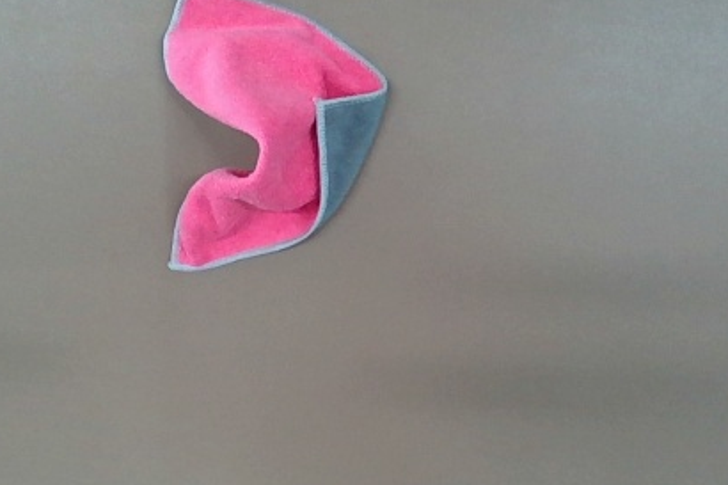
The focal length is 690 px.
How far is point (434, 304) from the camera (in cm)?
58.0
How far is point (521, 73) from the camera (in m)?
0.531
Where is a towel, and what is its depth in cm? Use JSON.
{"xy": [265, 128], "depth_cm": 47.5}
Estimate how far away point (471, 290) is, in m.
0.576
